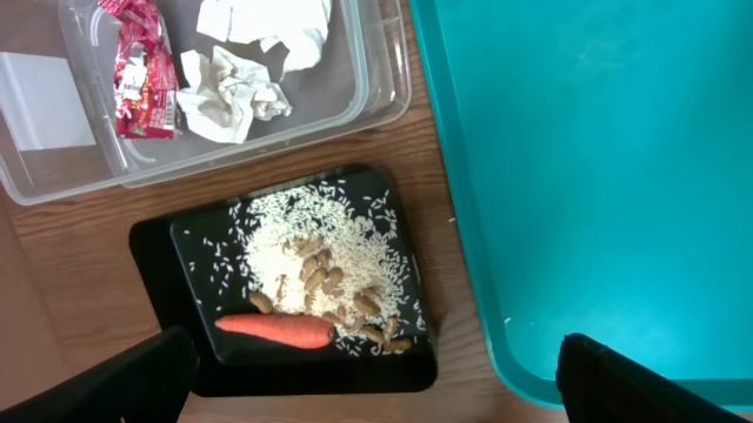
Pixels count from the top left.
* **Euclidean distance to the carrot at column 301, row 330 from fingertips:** 270 millimetres.
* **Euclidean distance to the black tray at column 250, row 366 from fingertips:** 359 millimetres.
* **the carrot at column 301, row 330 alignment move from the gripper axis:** Left by 69 millimetres, down by 176 millimetres.
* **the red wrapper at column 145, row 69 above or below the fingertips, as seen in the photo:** Above.
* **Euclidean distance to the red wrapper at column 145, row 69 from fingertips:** 340 millimetres.
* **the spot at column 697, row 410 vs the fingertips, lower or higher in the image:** Lower.
